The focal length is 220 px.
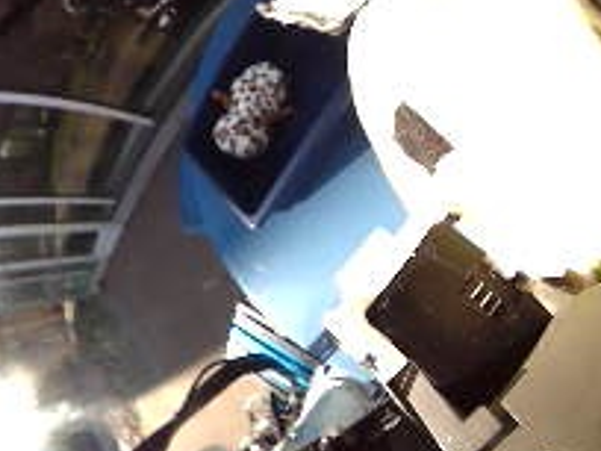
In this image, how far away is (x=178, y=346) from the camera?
1.807 m

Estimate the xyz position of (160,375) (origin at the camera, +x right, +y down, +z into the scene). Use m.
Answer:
(-1.674, 1.836, 2.055)

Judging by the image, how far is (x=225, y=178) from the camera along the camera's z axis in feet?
1.149

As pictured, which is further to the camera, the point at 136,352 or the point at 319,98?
the point at 136,352

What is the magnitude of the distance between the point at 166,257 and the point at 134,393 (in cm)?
332.3

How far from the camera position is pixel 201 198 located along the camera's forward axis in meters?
0.481

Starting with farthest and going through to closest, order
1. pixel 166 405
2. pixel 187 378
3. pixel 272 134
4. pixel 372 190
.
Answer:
1. pixel 166 405
2. pixel 187 378
3. pixel 272 134
4. pixel 372 190

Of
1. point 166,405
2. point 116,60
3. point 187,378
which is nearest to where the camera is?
point 116,60

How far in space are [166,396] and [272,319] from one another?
9.943ft

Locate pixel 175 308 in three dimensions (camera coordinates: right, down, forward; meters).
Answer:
(-1.141, 0.755, 1.786)

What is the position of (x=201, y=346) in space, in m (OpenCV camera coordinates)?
(-0.822, 1.027, 1.631)

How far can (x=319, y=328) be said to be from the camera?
0.357 meters

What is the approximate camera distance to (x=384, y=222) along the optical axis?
1.015 feet

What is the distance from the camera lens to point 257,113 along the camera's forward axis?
1.059ft

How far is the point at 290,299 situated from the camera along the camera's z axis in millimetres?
382

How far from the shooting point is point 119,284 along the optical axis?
2492 mm

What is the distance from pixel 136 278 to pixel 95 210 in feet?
3.356

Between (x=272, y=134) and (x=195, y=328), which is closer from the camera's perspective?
(x=272, y=134)

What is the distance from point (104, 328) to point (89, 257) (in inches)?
75.43

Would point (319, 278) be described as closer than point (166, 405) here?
Yes

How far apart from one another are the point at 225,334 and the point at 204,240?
0.727 meters

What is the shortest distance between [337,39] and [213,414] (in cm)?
262.8

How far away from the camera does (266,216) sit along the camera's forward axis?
286 mm
